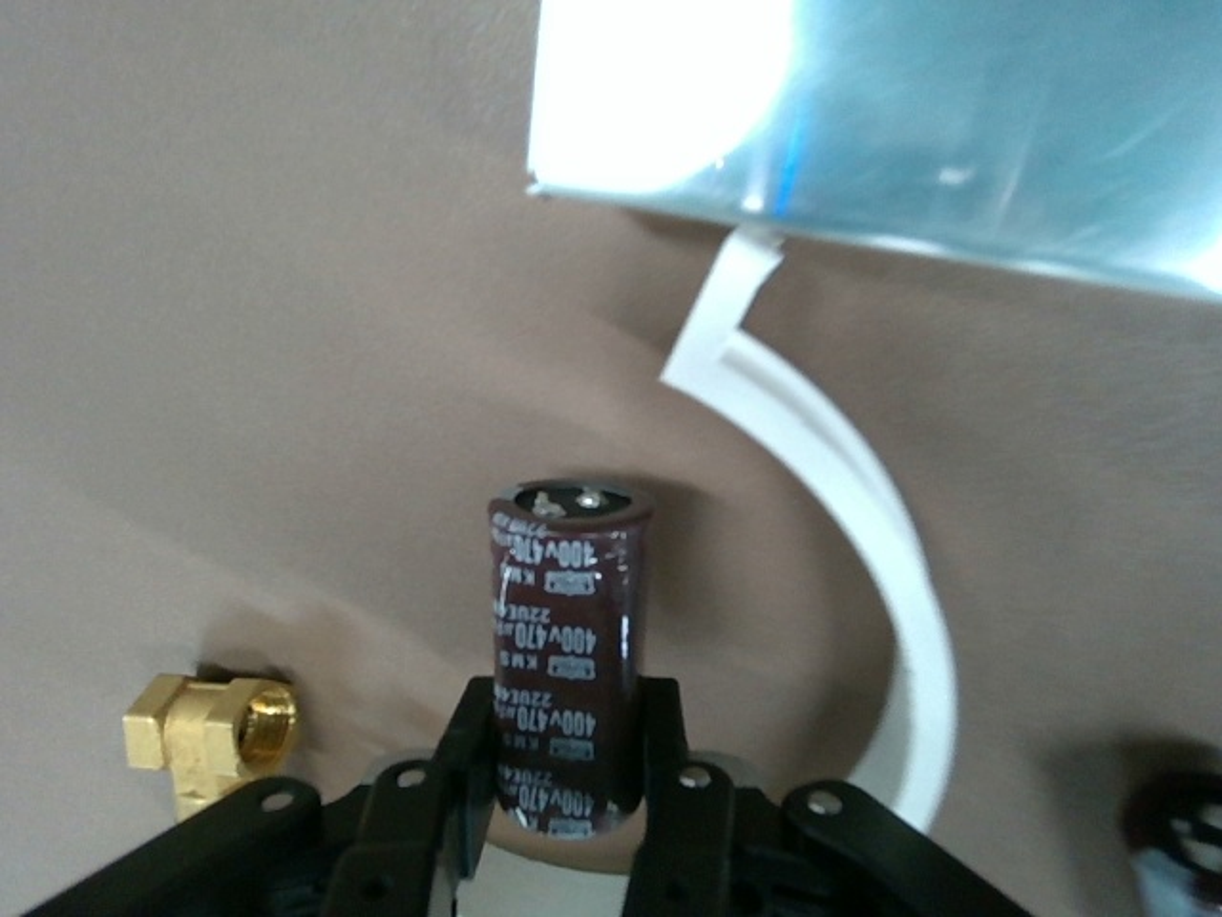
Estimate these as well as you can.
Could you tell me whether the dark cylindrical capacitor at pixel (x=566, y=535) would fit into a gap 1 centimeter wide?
no
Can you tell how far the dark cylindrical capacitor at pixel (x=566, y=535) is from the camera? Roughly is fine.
The camera is separated from the dark cylindrical capacitor at pixel (x=566, y=535) by 13 centimeters.
